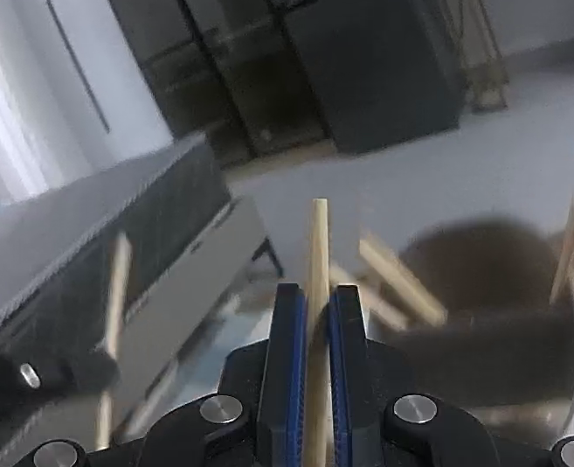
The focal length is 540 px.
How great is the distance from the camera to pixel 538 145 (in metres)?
1.453

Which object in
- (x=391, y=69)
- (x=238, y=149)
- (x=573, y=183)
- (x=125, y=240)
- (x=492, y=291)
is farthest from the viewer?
(x=238, y=149)

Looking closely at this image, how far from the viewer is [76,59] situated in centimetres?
247.9

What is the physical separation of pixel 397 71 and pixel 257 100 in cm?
65.6

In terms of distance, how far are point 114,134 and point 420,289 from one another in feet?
8.532

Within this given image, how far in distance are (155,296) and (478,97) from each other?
1.489m

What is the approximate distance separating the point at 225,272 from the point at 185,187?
0.218 meters

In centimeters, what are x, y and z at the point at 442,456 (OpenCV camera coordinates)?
(2.2, 3.3, 7.1)

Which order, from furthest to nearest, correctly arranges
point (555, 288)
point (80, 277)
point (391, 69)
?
point (391, 69) > point (80, 277) > point (555, 288)

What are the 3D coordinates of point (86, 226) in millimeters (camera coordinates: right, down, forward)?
(-402, -7, 1031)

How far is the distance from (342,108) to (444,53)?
1.413 ft

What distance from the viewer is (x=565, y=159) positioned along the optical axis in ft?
4.292

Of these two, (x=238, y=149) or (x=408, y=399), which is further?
(x=238, y=149)

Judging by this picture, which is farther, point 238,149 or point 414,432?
point 238,149

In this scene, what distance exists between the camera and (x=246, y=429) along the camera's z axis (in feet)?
0.268

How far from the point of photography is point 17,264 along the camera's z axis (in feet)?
3.400

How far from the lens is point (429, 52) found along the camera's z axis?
1.715m

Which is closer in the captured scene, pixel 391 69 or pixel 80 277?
pixel 80 277

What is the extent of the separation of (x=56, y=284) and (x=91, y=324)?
102 millimetres

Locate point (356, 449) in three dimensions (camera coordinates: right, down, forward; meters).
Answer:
(0.010, 0.033, 0.078)

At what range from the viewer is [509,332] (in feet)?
0.791

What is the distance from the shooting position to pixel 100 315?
967 millimetres

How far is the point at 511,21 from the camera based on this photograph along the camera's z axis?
200.6cm
